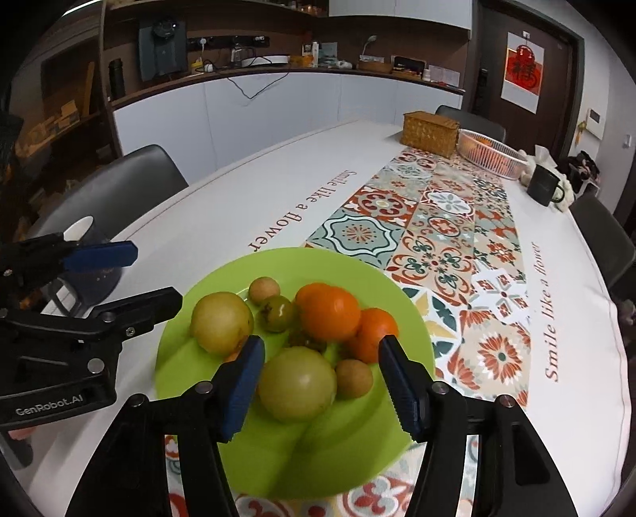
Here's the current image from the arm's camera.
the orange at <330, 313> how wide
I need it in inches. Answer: 1.6 in.
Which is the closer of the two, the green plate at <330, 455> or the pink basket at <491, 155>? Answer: The green plate.
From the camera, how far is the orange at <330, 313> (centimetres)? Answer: 15.4 cm.
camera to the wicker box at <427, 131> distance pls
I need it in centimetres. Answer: 55.7 cm.
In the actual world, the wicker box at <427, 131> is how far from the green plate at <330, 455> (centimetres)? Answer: 73.0 cm.
